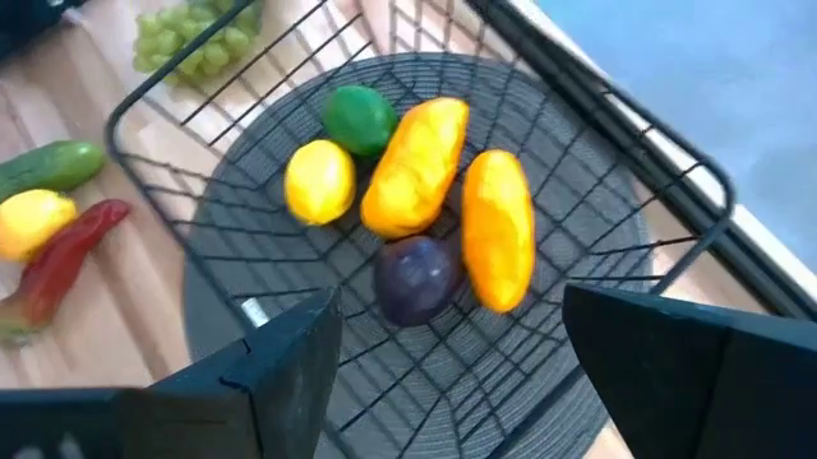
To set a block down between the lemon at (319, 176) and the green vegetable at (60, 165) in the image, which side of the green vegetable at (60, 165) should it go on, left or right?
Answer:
right
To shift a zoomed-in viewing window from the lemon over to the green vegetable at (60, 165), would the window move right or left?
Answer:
left
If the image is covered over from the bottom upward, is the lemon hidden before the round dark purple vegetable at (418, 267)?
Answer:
no
